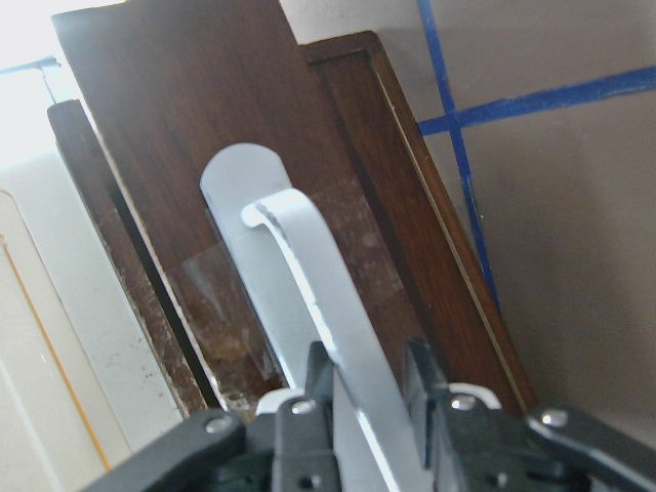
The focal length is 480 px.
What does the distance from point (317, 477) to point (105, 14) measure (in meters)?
0.157

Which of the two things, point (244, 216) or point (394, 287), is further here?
point (394, 287)

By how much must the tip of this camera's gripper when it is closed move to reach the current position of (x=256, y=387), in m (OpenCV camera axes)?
(-0.039, 0.011, 0.005)

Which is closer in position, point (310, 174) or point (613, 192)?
point (310, 174)

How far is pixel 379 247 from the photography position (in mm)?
190

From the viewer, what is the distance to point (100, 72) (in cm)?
15.6

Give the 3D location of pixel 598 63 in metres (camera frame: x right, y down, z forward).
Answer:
(0.113, -0.079, 0.207)

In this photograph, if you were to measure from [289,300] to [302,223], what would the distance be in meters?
0.034

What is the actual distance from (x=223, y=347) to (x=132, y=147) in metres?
0.073

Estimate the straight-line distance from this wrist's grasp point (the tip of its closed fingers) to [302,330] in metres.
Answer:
0.025

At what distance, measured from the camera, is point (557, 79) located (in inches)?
8.90

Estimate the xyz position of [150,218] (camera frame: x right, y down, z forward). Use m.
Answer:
(-0.061, -0.008, 0.158)

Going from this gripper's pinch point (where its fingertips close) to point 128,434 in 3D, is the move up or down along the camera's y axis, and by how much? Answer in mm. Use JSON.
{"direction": "down", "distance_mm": 55}

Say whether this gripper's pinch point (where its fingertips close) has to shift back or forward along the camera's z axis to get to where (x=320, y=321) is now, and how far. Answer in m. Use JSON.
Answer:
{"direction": "back", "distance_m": 0.022}

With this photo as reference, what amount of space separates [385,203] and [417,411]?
0.183 m

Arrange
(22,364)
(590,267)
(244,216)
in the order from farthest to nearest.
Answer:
(590,267), (22,364), (244,216)

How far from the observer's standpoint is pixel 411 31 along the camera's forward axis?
0.290 meters

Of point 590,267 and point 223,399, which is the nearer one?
point 223,399

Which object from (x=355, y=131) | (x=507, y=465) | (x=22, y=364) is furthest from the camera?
(x=355, y=131)

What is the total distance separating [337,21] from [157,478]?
33.0 cm

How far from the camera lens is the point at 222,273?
164mm

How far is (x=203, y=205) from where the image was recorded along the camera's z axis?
16.4 centimetres

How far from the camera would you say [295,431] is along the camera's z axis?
0.098 meters

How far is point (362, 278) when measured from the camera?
0.608 ft

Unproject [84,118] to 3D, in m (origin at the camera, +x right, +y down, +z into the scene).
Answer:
(-0.127, -0.063, 0.241)

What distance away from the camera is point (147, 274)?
0.242 m

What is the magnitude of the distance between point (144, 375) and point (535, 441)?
19.7 centimetres
